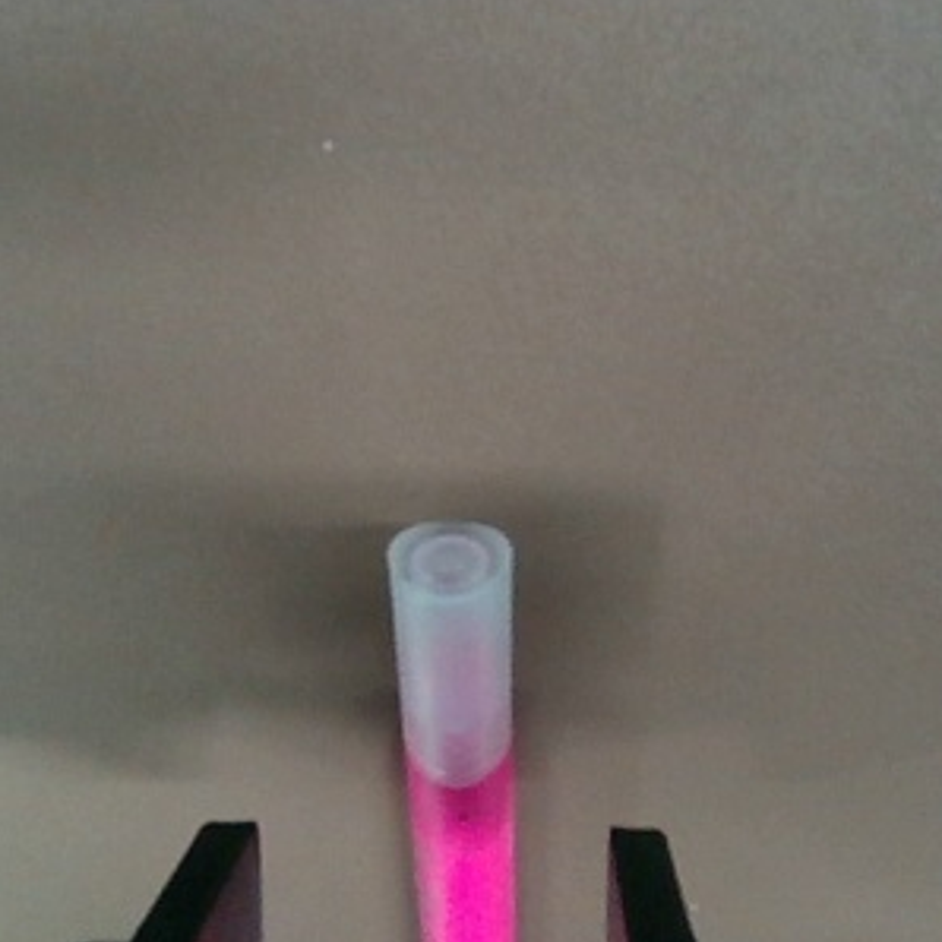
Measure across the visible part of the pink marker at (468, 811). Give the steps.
Real size ~ 1.5 cm
Edge pixels: (412, 813), (513, 811)
Size in pixels = sqrt((513 - 412)**2 + (813 - 811)**2) = 101 px
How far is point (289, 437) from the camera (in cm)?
14.6
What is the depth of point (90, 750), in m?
0.181
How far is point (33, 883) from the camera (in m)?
0.202
